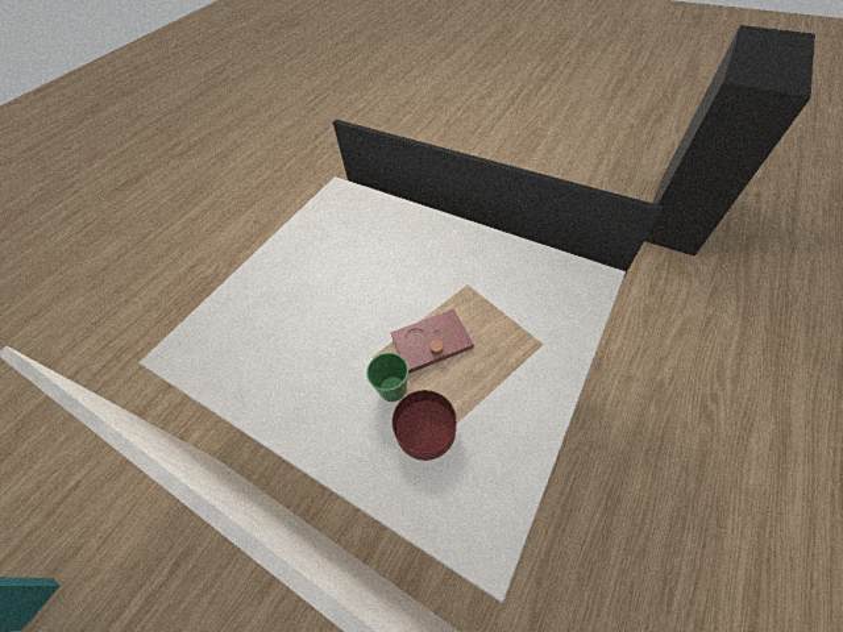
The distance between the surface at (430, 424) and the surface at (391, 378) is 5.7 inches.
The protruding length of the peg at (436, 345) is 0.9 inches.
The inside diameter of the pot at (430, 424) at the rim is 5.2 inches.
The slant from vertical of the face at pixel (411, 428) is 90°.
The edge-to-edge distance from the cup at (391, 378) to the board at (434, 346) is 0.6 inches.
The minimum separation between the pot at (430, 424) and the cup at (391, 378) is 0.6 inches.
